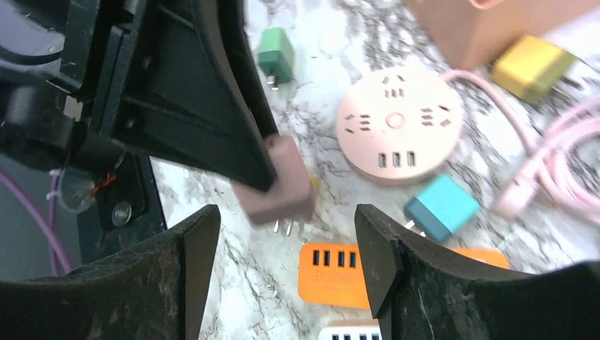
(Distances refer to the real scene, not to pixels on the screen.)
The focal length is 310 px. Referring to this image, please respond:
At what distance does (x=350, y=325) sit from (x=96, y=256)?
323 mm

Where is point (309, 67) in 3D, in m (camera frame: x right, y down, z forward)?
(0.008, -0.120, 0.351)

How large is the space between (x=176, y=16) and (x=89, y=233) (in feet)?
1.24

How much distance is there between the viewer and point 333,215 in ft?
0.98

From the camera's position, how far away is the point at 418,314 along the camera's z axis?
74 mm

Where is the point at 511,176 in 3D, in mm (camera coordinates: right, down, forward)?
(177, 3, 257)

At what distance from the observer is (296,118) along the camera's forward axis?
33.9 cm

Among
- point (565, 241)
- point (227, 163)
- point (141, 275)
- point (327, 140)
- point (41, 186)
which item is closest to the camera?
point (141, 275)

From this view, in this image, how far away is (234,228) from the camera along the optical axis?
328mm

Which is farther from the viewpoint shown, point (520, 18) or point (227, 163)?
point (520, 18)

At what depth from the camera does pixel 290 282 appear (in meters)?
0.29

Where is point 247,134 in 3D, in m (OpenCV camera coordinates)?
(-0.026, -0.018, 0.146)

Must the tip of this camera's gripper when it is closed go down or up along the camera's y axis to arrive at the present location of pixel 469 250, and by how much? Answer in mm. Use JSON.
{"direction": "down", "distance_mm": 40}

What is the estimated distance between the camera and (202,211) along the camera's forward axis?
0.13 metres

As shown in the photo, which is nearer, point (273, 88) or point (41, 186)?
point (273, 88)

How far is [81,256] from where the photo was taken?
38.3 centimetres

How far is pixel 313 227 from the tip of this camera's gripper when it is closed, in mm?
157

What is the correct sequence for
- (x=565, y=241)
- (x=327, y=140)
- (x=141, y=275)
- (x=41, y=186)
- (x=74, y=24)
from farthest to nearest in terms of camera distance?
(x=41, y=186) > (x=327, y=140) > (x=565, y=241) > (x=74, y=24) > (x=141, y=275)

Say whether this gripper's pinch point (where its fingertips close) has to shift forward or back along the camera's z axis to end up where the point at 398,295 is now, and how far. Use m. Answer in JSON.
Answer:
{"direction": "back", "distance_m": 0.060}

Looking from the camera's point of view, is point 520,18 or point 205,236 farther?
point 520,18

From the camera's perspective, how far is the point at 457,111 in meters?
0.26

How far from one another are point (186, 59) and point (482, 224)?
9.98 inches

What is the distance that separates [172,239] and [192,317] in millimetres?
33

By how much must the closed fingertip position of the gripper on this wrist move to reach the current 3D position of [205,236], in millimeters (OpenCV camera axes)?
(-33, 8, -24)

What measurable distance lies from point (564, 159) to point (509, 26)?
0.373ft

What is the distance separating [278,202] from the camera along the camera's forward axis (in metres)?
0.17

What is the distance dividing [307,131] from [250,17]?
0.624 feet
